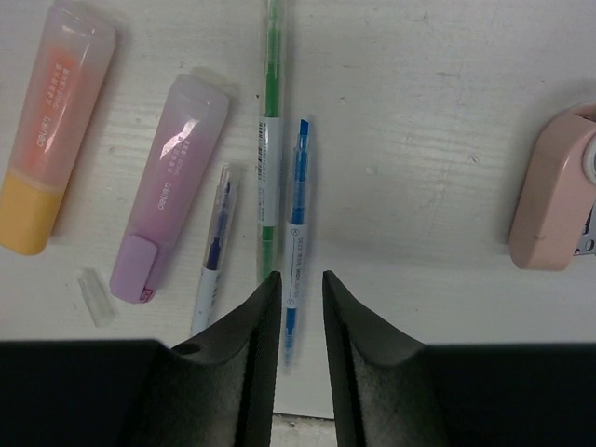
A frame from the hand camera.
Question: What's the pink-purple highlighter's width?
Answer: 23 mm.

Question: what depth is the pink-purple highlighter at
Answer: 145 mm.

